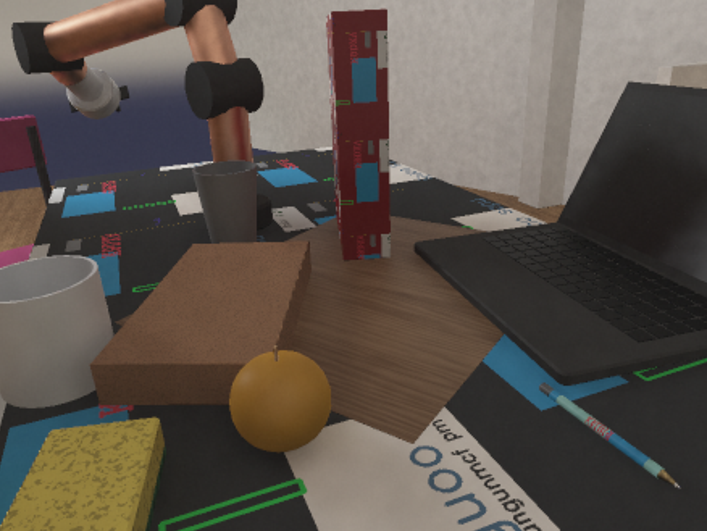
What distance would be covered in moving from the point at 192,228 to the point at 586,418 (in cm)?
60.2

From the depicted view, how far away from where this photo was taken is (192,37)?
2.345 feet

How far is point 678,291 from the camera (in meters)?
0.534

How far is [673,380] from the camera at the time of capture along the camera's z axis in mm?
427

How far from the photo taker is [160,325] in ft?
1.501

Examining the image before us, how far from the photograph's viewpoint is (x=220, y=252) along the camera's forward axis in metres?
0.607

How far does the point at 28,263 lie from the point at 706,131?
2.143 ft

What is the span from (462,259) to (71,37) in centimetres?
63.1

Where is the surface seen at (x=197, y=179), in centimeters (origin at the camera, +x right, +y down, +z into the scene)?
(-18.5, -10.1, 65.8)

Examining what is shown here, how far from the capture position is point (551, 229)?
703 millimetres

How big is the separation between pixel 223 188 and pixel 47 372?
0.994 ft

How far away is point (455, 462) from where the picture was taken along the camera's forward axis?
35.4 cm

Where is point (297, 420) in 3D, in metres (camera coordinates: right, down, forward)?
(-0.034, 0.094, 0.339)

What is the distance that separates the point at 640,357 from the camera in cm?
43.4

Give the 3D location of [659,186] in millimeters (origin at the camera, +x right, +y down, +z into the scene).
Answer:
(327, -85, 607)

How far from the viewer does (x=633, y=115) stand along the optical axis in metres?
0.666
